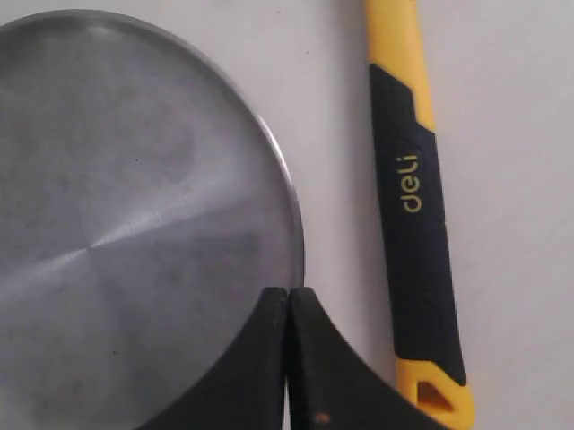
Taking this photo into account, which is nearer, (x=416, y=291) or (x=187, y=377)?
(x=416, y=291)

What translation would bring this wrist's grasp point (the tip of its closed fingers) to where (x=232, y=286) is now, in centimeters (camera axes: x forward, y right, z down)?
(13.0, -2.9, 1.8)

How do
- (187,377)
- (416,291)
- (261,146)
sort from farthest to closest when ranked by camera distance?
(187,377)
(261,146)
(416,291)

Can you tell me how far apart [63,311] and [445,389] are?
0.221 meters

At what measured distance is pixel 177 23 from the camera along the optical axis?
253 millimetres

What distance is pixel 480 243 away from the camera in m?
0.227

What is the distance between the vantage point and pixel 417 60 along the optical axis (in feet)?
0.686

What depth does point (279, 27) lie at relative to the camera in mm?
241

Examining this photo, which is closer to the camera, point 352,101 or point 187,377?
point 352,101

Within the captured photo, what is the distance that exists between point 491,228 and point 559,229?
0.030 metres

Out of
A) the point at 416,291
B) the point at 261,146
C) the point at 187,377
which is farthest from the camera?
the point at 187,377

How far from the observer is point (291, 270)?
0.784 feet

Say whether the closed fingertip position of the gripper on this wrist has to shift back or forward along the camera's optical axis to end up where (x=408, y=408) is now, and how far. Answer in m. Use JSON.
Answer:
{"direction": "back", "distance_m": 0.053}

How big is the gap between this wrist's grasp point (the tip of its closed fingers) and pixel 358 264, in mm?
125

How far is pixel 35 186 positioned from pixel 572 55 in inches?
11.89

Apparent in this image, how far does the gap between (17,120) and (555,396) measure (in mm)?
335

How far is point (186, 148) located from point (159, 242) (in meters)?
0.057

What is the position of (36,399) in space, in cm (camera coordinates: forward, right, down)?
(27.8, -15.5, 12.6)

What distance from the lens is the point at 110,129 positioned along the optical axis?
0.855 ft

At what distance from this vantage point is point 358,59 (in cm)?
23.4

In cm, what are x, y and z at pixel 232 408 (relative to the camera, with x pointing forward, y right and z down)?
(6.5, -0.8, 3.1)

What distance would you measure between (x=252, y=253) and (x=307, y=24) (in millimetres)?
128

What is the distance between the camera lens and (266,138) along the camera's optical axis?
0.245 metres

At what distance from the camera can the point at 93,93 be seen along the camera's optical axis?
0.260 metres

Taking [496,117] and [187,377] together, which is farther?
[187,377]

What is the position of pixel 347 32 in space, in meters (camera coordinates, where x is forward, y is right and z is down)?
(0.234, 0.033, -0.087)

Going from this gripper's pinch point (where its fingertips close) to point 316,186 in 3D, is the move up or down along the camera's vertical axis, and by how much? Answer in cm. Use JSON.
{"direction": "up", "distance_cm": 3.8}
